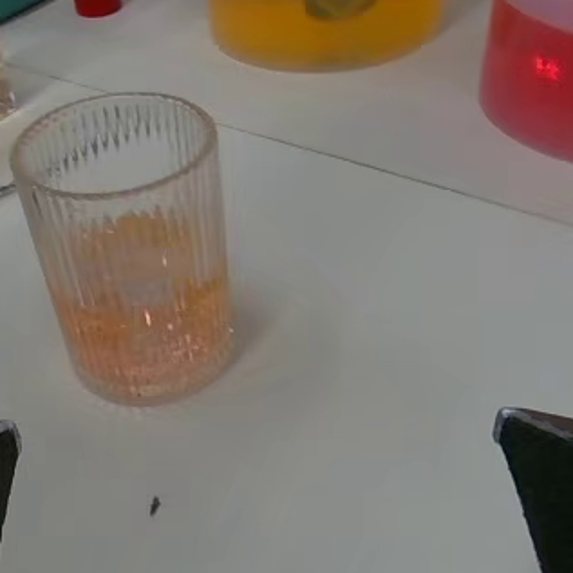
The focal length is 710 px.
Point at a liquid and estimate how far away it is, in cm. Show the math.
Position in the image: (367, 26)
Edges: (212, 24), (439, 16)
Apparent size = sqrt((439 - 212)^2 + (24 - 16)^2) = 227 px
Actual size ≈ 15.1 cm
Depth = focal length * actual size / apparent size = 710 * 15.1 / 227 = 47.2 cm
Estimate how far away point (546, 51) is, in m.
0.341
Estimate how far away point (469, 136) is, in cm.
38.8
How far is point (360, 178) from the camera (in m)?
0.369
